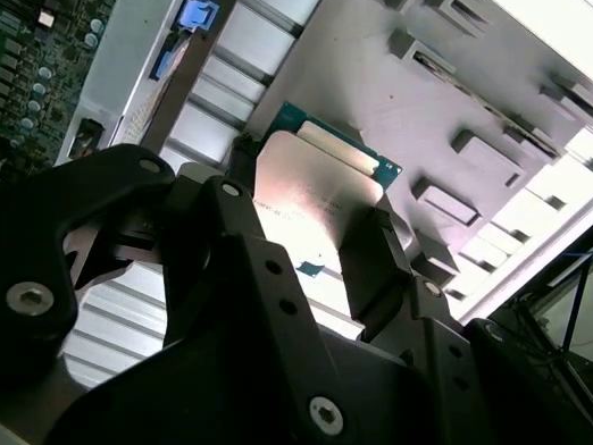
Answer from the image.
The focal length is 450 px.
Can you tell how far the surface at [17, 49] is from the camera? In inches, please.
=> About 10.9 in.
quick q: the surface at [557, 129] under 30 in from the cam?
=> Yes
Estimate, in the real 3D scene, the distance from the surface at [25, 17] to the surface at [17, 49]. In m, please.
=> 0.020 m
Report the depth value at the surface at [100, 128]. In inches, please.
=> Estimated at 6.4 in.
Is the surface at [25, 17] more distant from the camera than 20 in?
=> No
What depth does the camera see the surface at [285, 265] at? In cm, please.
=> Close to 9.1 cm.
